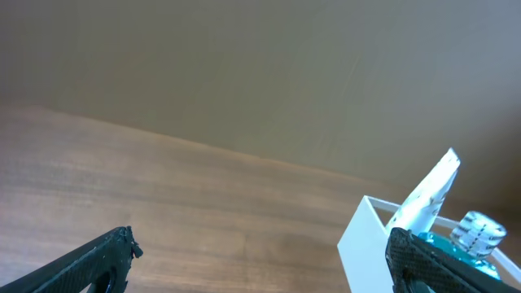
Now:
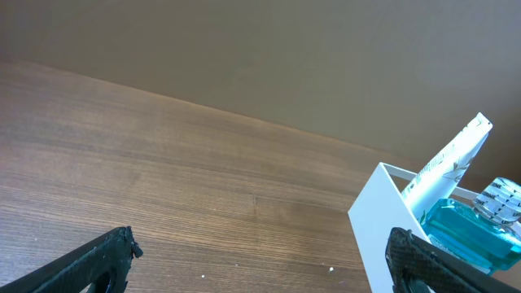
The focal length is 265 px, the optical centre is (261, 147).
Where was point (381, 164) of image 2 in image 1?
[365, 198]
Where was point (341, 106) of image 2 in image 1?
[327, 139]
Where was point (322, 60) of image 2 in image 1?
[307, 97]
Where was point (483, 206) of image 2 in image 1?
[459, 240]
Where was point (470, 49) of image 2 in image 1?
[442, 84]
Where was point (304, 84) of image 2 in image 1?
[290, 119]
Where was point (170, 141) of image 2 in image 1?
[161, 179]
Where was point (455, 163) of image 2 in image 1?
[431, 198]
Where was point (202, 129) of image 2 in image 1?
[192, 166]
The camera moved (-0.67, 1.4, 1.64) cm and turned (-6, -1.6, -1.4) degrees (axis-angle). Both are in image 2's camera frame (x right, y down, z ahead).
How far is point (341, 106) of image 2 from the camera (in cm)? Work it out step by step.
In image 1: (327, 139)
Lens distortion: small
Corrected for the turn = (327, 139) rotated by (6, 1.6, 1.4) degrees = (336, 113)
Parallax in y = 113 - 106 = 7 px, too small to triangulate
Depth: about 62.5 cm
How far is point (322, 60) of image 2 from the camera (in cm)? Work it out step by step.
In image 1: (307, 97)
Lens distortion: small
Corrected for the turn = (307, 97) rotated by (6, 1.6, 1.4) degrees = (318, 68)
Parallax in y = 68 - 60 = 8 px, too small to triangulate
Depth: about 56.1 cm
